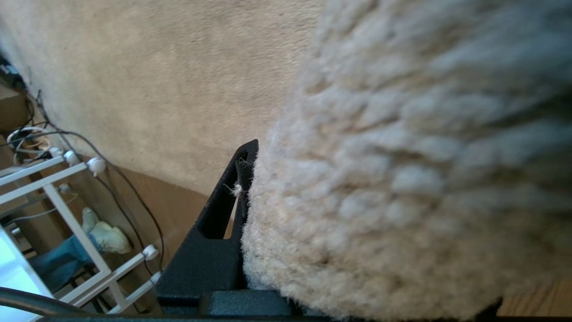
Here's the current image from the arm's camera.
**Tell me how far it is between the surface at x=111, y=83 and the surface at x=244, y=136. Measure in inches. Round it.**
16 in.

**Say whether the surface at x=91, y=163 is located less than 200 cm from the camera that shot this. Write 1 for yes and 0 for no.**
1

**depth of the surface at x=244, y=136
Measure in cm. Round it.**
45 cm.

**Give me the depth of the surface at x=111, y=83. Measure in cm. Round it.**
64 cm.

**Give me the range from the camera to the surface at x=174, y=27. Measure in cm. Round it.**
43 cm.

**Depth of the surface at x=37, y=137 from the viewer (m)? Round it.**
1.24 m.

